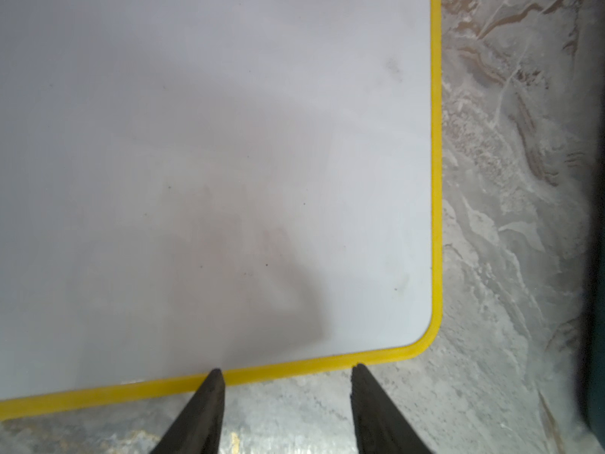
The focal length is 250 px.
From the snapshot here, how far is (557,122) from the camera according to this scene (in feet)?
0.536

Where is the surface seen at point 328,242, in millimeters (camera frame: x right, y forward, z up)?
(11, 113, -7)

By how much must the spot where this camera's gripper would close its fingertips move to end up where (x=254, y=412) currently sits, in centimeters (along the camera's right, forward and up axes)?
(-1.5, 0.8, -1.9)

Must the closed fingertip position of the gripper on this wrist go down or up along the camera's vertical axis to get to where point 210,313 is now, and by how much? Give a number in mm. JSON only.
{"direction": "up", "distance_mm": 21}

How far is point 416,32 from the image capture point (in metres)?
0.129

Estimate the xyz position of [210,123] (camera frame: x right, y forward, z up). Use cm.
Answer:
(-3.6, 9.9, 3.8)

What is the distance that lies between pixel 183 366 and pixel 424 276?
0.114 metres

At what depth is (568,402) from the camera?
162 millimetres

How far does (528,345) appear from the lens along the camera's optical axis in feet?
0.501

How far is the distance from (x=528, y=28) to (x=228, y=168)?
0.190 metres

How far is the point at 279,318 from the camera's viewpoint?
10.6cm

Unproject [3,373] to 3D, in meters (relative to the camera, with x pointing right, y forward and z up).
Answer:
(-0.099, 0.077, -0.045)

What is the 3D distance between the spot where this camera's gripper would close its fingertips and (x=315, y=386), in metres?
0.025

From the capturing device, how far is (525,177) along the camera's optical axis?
0.155m

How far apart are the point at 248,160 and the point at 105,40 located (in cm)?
6.3

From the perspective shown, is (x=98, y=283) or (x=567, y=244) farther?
(x=567, y=244)

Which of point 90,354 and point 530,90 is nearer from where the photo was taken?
point 90,354

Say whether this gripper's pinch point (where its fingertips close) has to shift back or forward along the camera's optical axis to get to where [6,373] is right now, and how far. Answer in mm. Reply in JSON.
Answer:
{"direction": "back", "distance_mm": 17}

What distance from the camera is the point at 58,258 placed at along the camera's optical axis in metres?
0.082

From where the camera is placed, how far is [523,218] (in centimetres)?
15.3

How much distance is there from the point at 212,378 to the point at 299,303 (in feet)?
0.139

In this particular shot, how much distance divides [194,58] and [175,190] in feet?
0.158

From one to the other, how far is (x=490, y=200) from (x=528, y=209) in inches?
1.15

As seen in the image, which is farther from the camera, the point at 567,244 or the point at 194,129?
the point at 567,244

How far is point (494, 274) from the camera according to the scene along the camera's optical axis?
14.6cm
